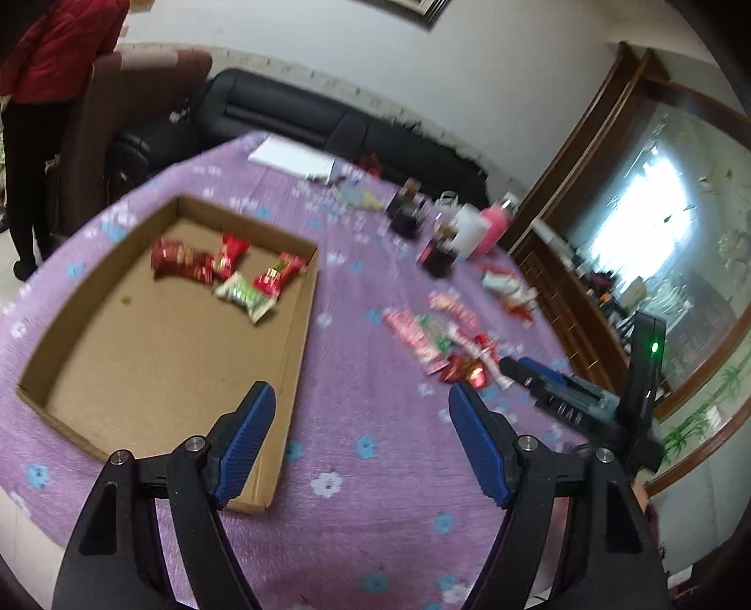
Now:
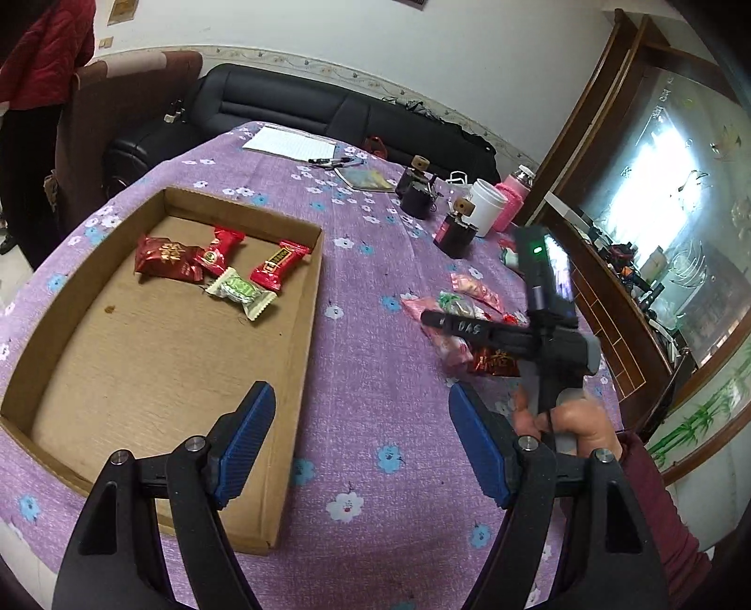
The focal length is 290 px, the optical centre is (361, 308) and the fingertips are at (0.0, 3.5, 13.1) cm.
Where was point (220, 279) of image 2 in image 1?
[228, 283]
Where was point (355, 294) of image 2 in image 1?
[343, 305]
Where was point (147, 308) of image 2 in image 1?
[160, 303]
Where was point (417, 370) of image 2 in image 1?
[393, 375]
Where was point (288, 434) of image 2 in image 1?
[283, 421]
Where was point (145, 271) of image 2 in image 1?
[160, 270]
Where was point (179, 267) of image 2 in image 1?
[191, 269]
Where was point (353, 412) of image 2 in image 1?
[336, 405]
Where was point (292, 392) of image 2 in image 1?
[287, 385]
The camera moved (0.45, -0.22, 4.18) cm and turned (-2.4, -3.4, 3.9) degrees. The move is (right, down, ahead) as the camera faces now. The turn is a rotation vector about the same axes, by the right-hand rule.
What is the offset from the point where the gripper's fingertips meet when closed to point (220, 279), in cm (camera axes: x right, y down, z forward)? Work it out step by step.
Same point in image 1: (228, 283)
Lens distortion: small
With the camera's turn undone = (228, 283) rotated by (2.4, 3.4, -3.9) degrees = (246, 280)
Shift in x = 246 − 220 = 26 px
Pixels from centre = 246 − 361 = -115 px
Depth = (focal length × move right − pixels from centre × move ahead) / shift = (290 × 0.45 − (-115) × 4.18) / 26 = (130.5 − (-480.7)) / 26 = 611.2 / 26 = 23.5 cm
Right of the camera ≈ -12.4 cm
Down from the camera ≈ -2.5 cm
Offset = (right, down, depth) − fingertips = (-12.4, -2.5, 23.5) − (0.0, 3.5, 13.1) = (-12.4, -6.0, 10.4) cm
Would closing now pinch that exact spot? no
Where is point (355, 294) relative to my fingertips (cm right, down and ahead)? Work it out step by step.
Same point in image 1: (343, 305)
Lens distortion: small
With the camera's turn undone = (343, 305) rotated by (2.4, 3.4, -3.9) degrees = (360, 294)
Shift in x = 360 − 355 = 5 px, too small to triangulate
Depth by eye ≈ 31.0 cm
Right of the camera = (x − centre x) × depth / focal length = (355 − 361) × 31.0 / 290 = -0.6 cm
Down from the camera = (y − centre y) × depth / focal length = (294 − 308) × 31.0 / 290 = -1.5 cm
Offset = (right, down, depth) − fingertips = (-0.6, -1.5, 31.0) − (0.0, 3.5, 13.1) = (-0.6, -5.0, 17.9) cm
Would closing now pinch that exact spot? no
